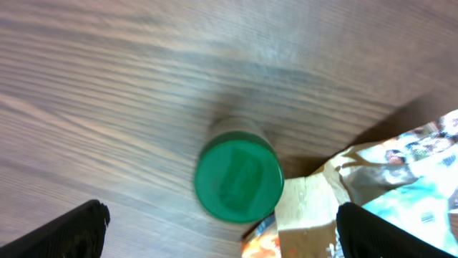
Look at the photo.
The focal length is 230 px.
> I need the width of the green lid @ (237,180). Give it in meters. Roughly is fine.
0.06 m
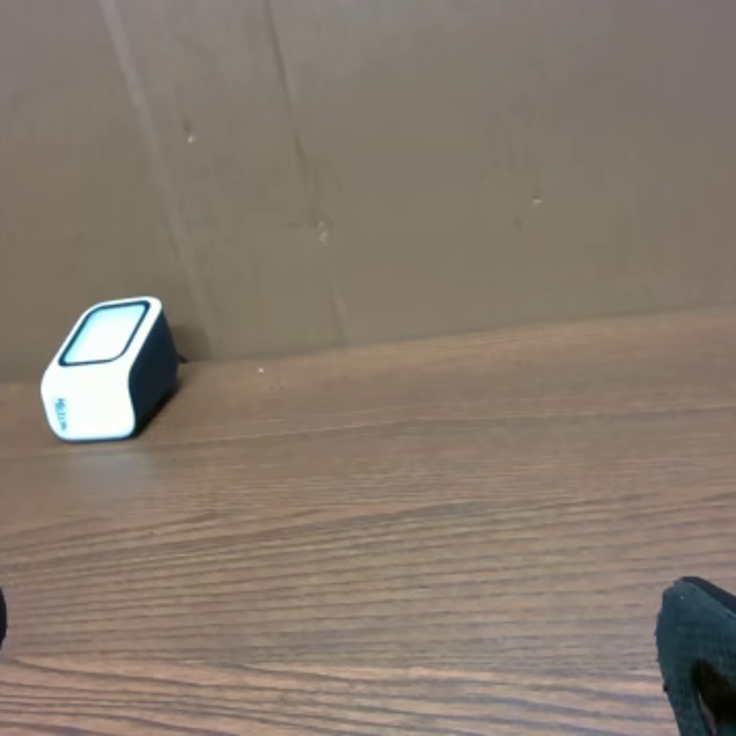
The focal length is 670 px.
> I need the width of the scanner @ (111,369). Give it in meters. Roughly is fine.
0.12 m
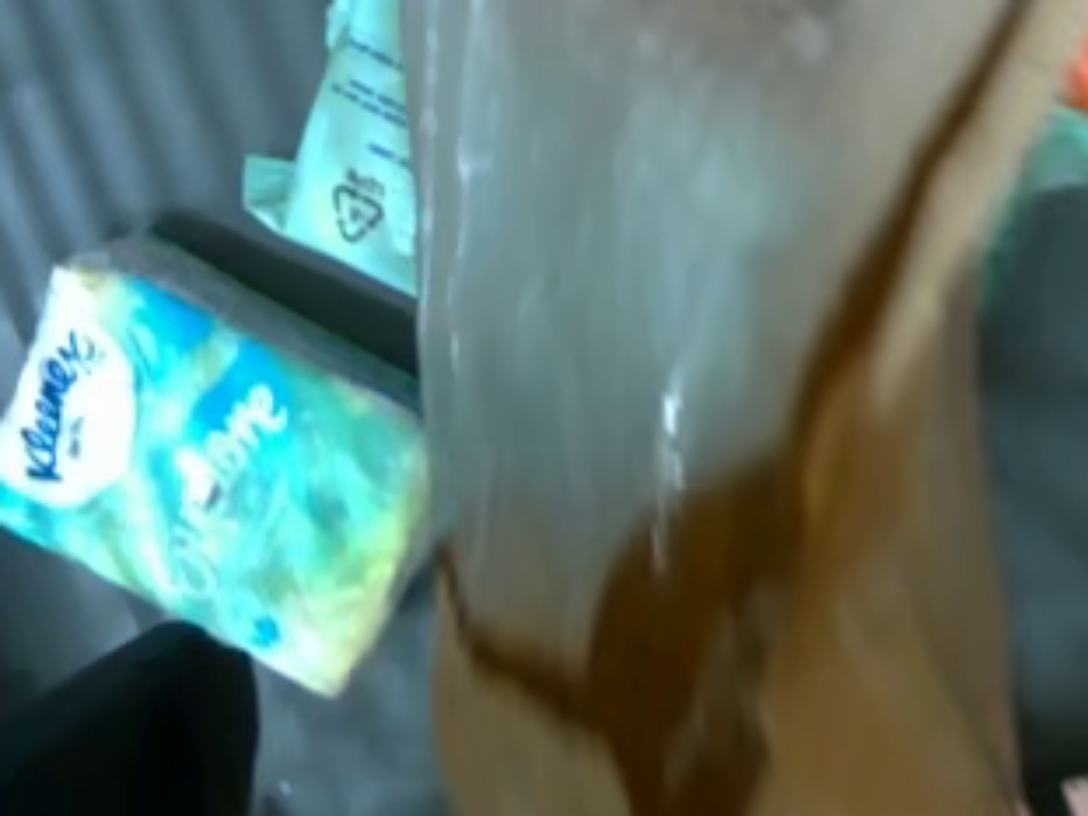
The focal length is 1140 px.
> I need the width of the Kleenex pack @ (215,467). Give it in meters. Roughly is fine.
0.07 m
